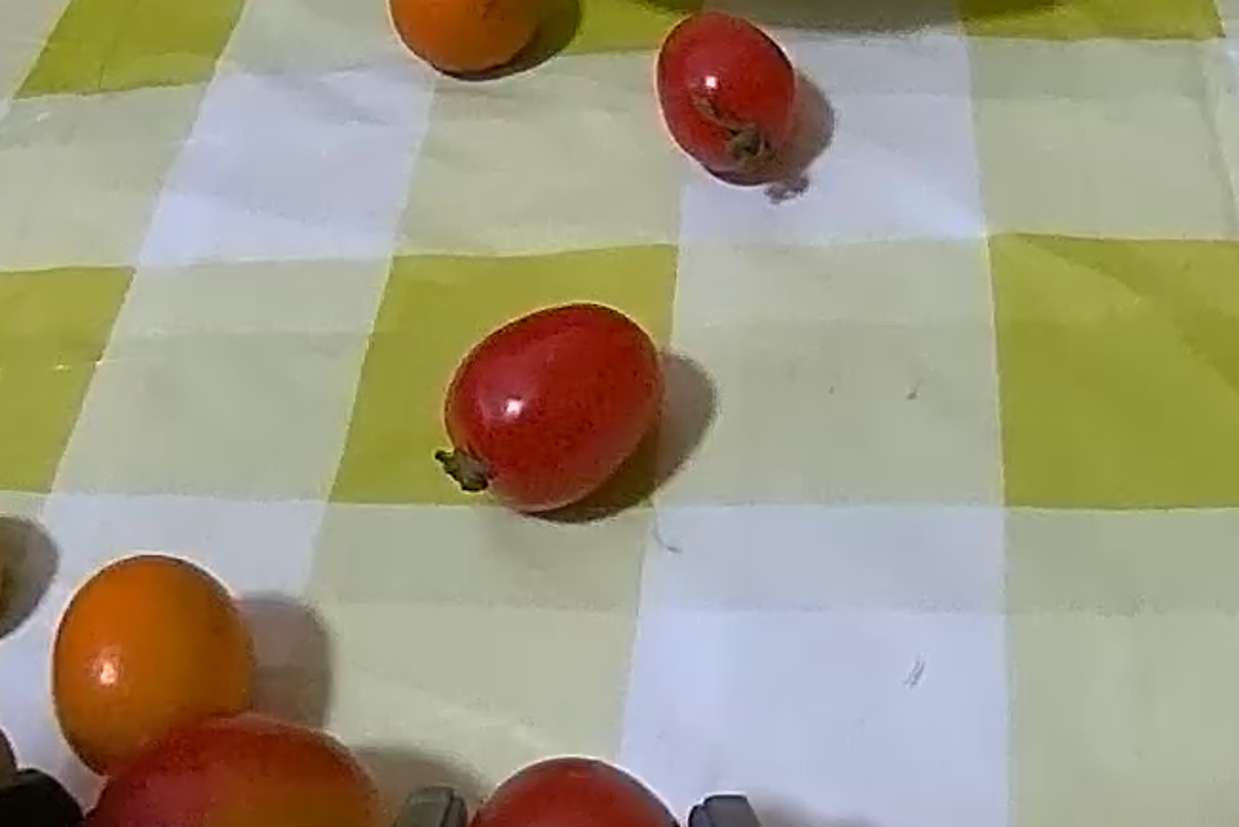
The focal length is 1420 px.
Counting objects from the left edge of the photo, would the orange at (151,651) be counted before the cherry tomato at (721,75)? Yes.
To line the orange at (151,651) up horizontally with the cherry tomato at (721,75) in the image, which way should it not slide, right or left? Left.
